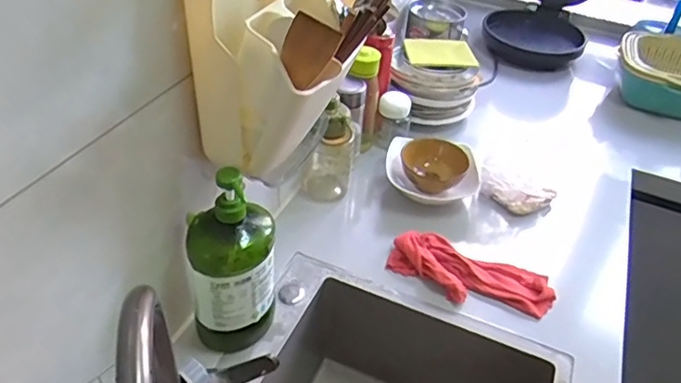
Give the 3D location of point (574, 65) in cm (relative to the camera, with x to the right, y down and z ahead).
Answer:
(64.1, -34.5, 150.1)

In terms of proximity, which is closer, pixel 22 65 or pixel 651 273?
pixel 22 65

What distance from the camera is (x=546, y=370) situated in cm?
80.8

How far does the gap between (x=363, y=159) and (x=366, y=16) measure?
599mm

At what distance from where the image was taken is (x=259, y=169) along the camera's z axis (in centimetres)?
67.9

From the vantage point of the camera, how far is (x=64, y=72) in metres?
0.47

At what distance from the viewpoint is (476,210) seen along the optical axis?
1055 millimetres

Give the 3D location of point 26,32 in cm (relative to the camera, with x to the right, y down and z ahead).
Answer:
(-23.3, -11.8, 42.3)

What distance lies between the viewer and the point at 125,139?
58.3 cm

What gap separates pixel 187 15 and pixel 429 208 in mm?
603

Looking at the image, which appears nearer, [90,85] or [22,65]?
[22,65]

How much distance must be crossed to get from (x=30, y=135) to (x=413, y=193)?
68.3cm

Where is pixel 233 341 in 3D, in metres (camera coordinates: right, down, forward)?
(-0.143, 0.201, 0.761)

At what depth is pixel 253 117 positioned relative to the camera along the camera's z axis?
61.6cm

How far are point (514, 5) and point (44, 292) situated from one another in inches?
60.56

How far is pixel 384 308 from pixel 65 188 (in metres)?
0.52

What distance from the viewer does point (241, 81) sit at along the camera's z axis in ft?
1.93

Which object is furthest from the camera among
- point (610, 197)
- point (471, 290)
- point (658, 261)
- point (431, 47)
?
point (658, 261)

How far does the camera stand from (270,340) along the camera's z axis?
790mm

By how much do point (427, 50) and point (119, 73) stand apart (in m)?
0.80

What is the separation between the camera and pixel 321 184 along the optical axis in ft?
3.46

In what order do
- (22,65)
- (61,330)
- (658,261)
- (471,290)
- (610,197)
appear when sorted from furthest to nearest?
1. (658,261)
2. (610,197)
3. (471,290)
4. (61,330)
5. (22,65)

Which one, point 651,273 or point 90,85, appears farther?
point 651,273
